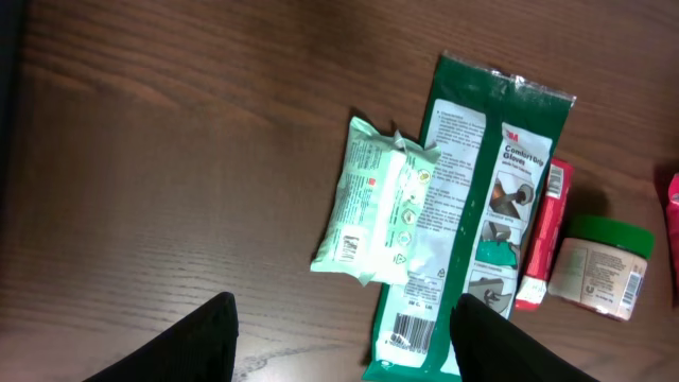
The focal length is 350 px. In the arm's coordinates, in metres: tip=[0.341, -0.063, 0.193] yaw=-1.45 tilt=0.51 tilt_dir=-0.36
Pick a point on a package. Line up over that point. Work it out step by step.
Package: at (385, 178)
Spot straight below the gripper: (280, 229)
Error right in the picture ≈ 0.080 m
Error up in the picture ≈ 0.043 m
Picture right, in the arm's axes = (cos(yaw), sin(yaw)) = (cos(-1.45), sin(-1.45)) = (0.121, -0.993)
Picture up, in the arm's axes = (-sin(yaw), cos(yaw)) = (0.993, 0.121)
Move = error right × picture right + error up × picture up = 0.080 × (0.121, -0.993) + 0.043 × (0.993, 0.121) = (0.052, -0.074) m
Target = tip + move = (0.341, -0.063) + (0.052, -0.074) = (0.393, -0.137) m
Distance to move = √(0.052² + (-0.074)²) = 0.090 m
Already lined up (within 0.02 m)? 0.090 ≥ 0.02, so no
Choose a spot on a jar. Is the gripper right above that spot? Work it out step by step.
Jar: at (607, 247)
Spot straight below the gripper: (280, 229)
Error right in the picture ≈ 0.280 m
Error up in the picture ≈ -0.015 m
Picture right, in the arm's axes = (cos(yaw), sin(yaw)) = (cos(-1.45), sin(-1.45)) = (0.121, -0.993)
Picture up, in the arm's axes = (-sin(yaw), cos(yaw)) = (0.993, 0.121)
Move = error right × picture right + error up × picture up = 0.280 × (0.121, -0.993) + (-0.015) × (0.993, 0.121) = (0.019, -0.280) m
Target = tip + move = (0.341, -0.063) + (0.019, -0.280) = (0.360, -0.343) m
Distance to move = √(0.019² + (-0.280)²) = 0.281 m
Lined up (within 0.02 m)? 0.281 ≥ 0.02, so no
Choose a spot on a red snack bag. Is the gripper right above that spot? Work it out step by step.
Red snack bag: at (532, 292)
Spot straight below the gripper: (280, 229)
Error right in the picture ≈ 0.247 m
Error up in the picture ≈ -0.066 m
Picture right, in the arm's axes = (cos(yaw), sin(yaw)) = (cos(-1.45), sin(-1.45)) = (0.121, -0.993)
Picture up, in the arm's axes = (-sin(yaw), cos(yaw)) = (0.993, 0.121)
Move = error right × picture right + error up × picture up = 0.247 × (0.121, -0.993) + (-0.066) × (0.993, 0.121) = (-0.036, -0.253) m
Target = tip + move = (0.341, -0.063) + (-0.036, -0.253) = (0.305, -0.316) m
Distance to move = √((-0.036)² + (-0.253)²) = 0.256 m
Lined up (within 0.02 m)? 0.256 ≥ 0.02, so no
